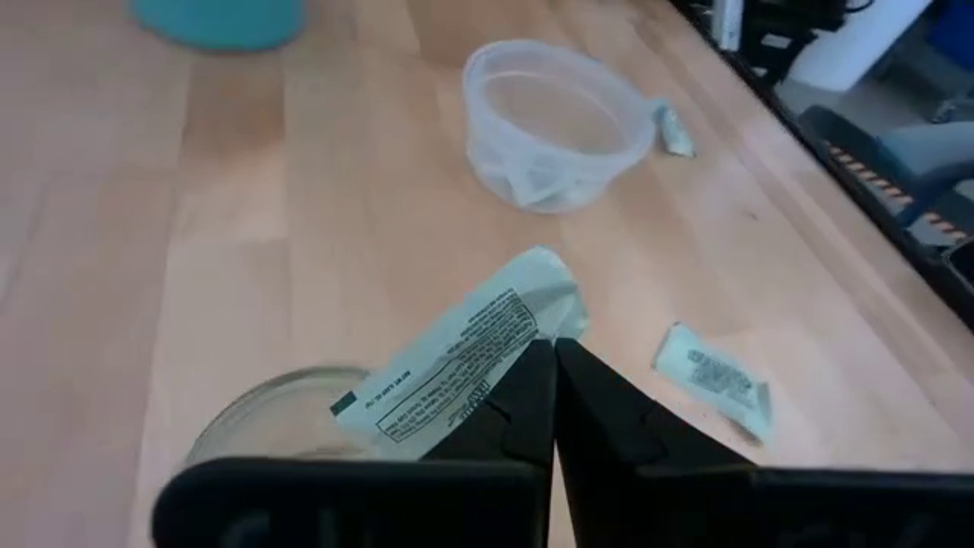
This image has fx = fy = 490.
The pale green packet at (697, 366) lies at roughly 24.5 cm from the camera.
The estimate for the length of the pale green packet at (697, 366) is 6.2 cm.
